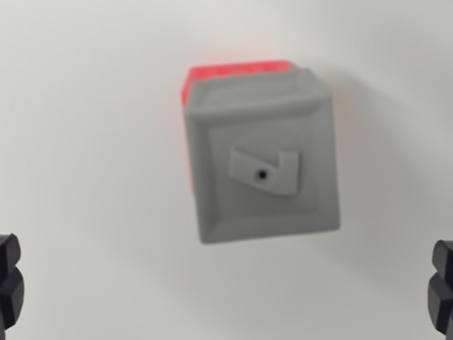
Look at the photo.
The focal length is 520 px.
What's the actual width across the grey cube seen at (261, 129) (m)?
roughly 0.053 m
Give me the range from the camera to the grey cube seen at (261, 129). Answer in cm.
About 18.7 cm.
